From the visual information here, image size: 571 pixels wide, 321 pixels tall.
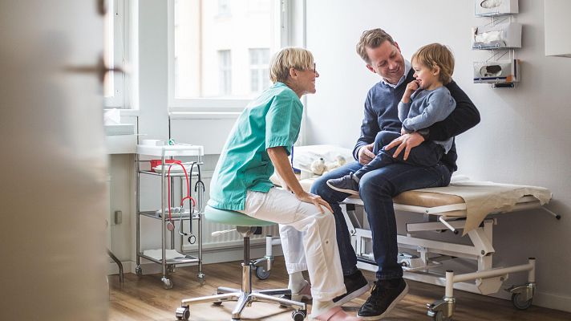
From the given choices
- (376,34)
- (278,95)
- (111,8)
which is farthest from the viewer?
(111,8)

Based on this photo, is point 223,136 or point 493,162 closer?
point 493,162

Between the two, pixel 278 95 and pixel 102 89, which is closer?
pixel 102 89

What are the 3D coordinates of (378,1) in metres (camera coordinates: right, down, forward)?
(0.54, -0.92, 3.88)

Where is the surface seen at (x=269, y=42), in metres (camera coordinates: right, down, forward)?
(-0.11, -0.79, 4.54)

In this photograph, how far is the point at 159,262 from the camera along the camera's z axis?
359cm

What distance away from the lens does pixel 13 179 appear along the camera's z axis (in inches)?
17.3

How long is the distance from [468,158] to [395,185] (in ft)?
2.26

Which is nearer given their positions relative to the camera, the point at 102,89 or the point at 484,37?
the point at 102,89

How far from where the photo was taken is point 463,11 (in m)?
3.38

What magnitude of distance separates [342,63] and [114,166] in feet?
4.93

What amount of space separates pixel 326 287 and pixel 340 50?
75.7 inches

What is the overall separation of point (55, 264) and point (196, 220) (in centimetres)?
363

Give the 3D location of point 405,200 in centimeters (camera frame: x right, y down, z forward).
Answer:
(52, 17, 289)

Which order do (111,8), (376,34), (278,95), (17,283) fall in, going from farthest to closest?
1. (111,8)
2. (376,34)
3. (278,95)
4. (17,283)

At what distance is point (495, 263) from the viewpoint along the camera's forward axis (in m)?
3.29

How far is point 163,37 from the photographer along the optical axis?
152 inches

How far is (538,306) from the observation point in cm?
310

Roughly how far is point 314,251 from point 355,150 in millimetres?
757

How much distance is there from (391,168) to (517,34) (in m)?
0.87

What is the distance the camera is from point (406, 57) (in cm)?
368

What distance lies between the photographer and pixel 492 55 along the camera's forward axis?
10.5 feet

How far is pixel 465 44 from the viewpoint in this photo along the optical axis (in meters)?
3.37
